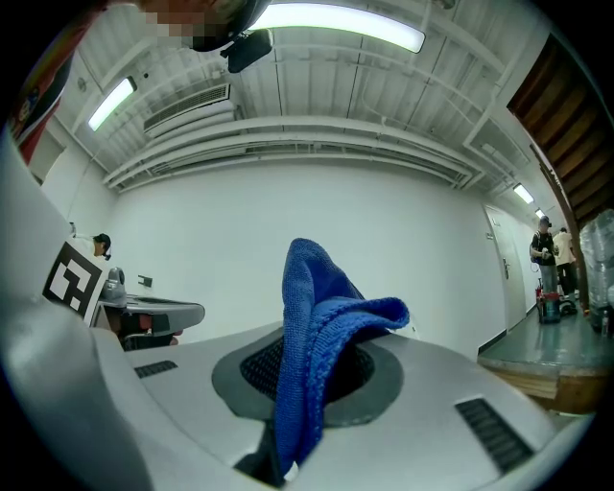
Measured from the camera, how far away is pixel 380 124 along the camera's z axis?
3.724 ft

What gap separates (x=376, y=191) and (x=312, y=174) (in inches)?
30.33

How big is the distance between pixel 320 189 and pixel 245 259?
41.26 inches

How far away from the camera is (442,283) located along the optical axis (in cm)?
116.7

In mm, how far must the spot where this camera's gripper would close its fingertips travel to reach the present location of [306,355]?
39

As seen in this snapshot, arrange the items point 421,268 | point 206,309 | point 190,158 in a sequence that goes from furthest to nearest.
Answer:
point 190,158 > point 421,268 > point 206,309

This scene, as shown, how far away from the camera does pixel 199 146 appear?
1.248 meters

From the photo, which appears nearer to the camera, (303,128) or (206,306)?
(206,306)

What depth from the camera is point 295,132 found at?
4.177 ft

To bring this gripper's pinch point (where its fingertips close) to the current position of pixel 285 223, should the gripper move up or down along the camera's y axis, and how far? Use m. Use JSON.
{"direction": "up", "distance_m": 0.274}

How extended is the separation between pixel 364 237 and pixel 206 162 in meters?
2.178

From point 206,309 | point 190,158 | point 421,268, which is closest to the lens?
point 206,309

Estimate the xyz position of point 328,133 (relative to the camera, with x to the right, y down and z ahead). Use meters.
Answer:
(0.186, -1.194, 1.285)

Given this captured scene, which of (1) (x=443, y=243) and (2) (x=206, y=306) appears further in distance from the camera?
(1) (x=443, y=243)

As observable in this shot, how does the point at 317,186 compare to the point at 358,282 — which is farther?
the point at 317,186

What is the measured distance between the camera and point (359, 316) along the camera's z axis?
7.4 centimetres

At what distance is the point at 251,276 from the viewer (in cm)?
115.5

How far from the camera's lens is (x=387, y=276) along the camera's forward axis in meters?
1.191

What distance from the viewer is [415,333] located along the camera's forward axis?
0.939m

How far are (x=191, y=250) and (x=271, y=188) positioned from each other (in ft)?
3.471

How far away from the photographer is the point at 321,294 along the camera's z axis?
0.097 meters

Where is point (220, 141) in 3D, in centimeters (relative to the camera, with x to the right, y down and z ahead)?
(-101.6, -118.9, 125.0)

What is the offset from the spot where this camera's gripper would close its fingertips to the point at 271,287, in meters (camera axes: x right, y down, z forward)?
(-0.318, 0.273, 1.028)

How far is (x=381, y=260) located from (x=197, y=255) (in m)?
1.751

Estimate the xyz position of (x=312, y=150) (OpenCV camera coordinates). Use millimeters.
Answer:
(17, -1152, 1522)

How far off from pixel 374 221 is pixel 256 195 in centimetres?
126.4

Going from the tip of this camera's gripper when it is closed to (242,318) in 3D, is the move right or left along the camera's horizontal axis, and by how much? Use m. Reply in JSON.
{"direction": "left", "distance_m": 0.546}
